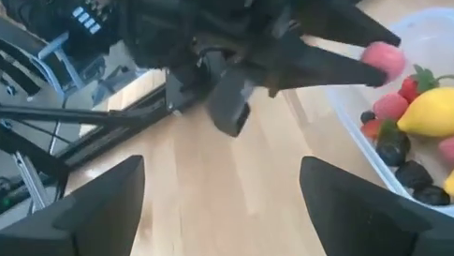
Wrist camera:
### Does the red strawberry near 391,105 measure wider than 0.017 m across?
yes

